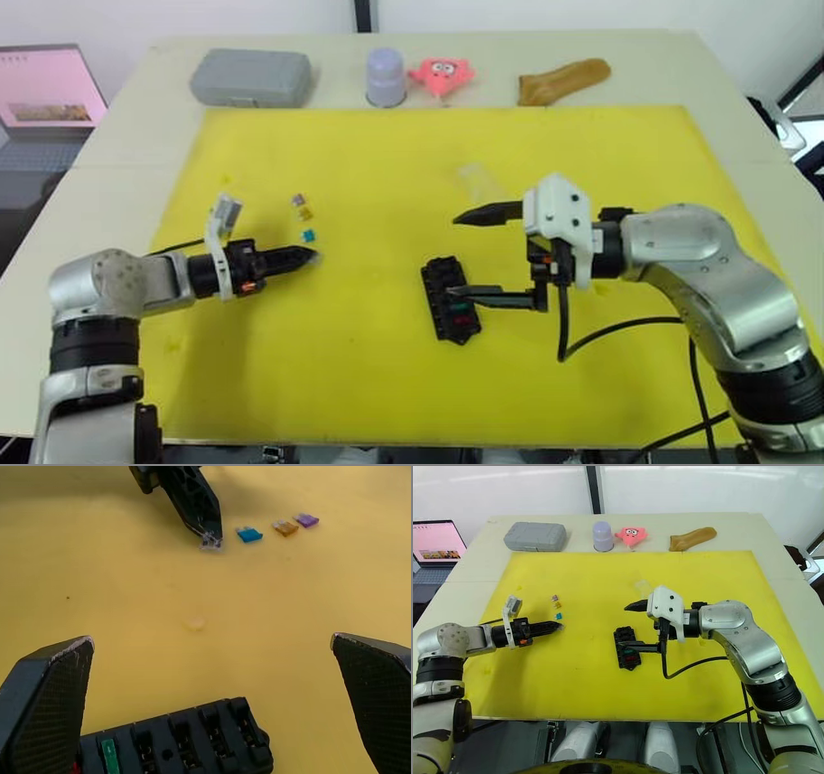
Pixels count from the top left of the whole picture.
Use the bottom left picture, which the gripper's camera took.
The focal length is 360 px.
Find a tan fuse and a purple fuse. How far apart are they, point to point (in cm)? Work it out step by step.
Tan fuse: pixel (284, 527), depth ≈ 31.3 cm
Purple fuse: pixel (305, 520), depth ≈ 32.4 cm
Offset in the image plane ≈ 2.4 cm
Depth offset = 32.4 - 31.3 = 1.1 cm
Distance = √(offset in the image plane² + depth offset²) = √(2.4² + 1.1²) = 2.6 cm
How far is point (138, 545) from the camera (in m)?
0.28
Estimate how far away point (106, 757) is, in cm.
14.7
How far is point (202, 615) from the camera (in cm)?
24.0
